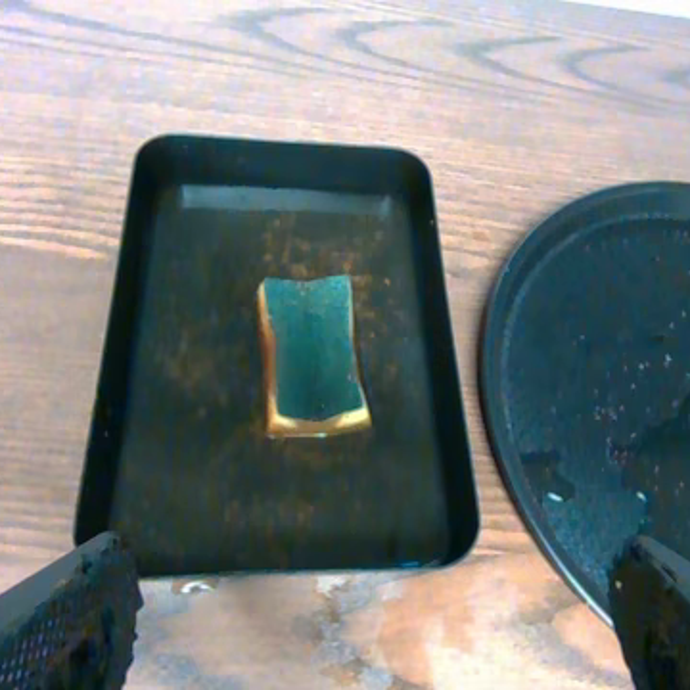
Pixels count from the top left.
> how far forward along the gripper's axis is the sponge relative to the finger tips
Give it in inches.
The fingertips would draw even with the sponge after a forward move of 8.5 in.
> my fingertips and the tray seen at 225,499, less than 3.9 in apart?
Nope.
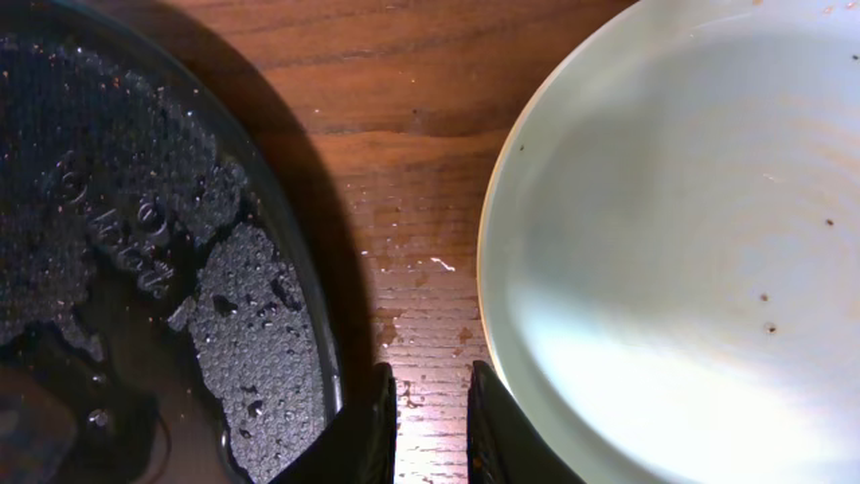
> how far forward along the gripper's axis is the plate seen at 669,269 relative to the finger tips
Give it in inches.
The fingertips would draw even with the plate seen at 669,269 after a forward move of 2.4 in.
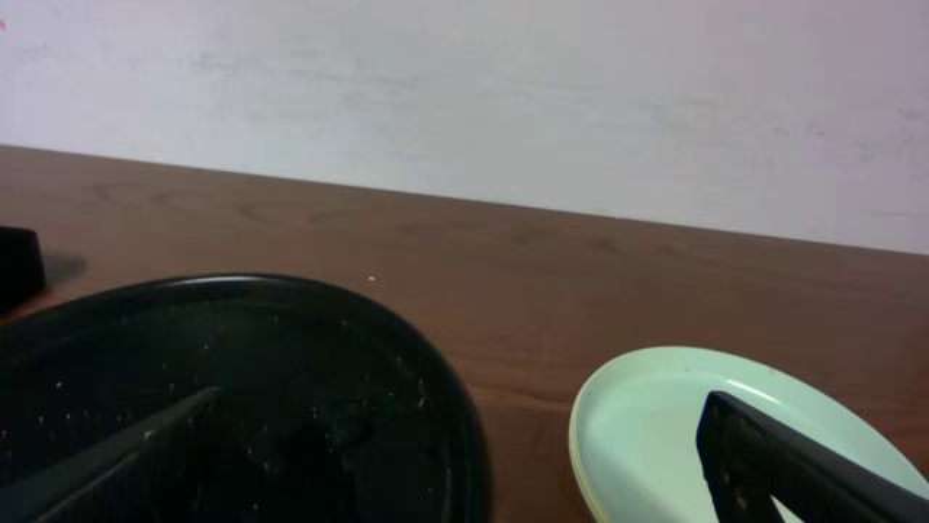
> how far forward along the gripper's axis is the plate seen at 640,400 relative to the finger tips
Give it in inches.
The fingertips would draw even with the plate seen at 640,400 after a forward move of 7.1 in.
